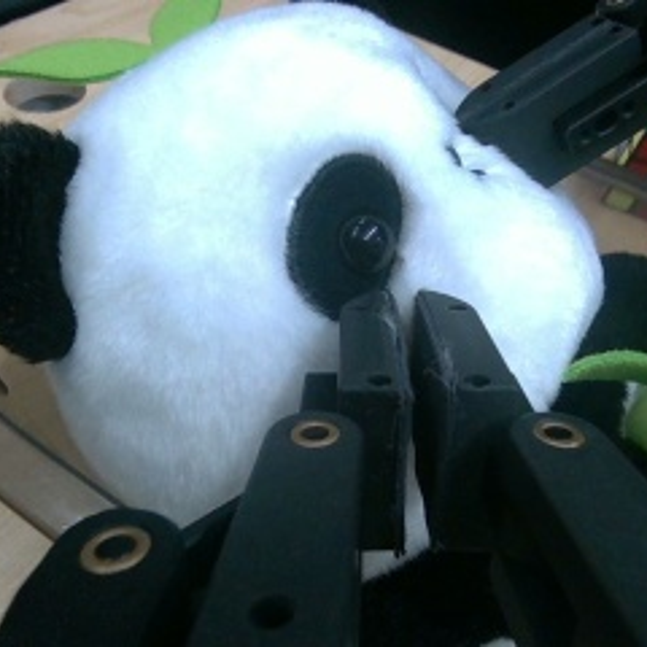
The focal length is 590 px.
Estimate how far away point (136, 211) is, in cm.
12.3
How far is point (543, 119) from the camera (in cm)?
12.5
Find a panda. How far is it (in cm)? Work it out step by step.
Pixel: (160, 238)
Edges: (41, 363), (509, 160)
Apparent size = √((509 - 41)² + (363 - 160)²) = 510 px
Actual size ≈ 11.1 cm
Depth = focal length × actual size / apparent size = 590 × 11.1 / 510 = 12.8 cm
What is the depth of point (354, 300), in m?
0.11
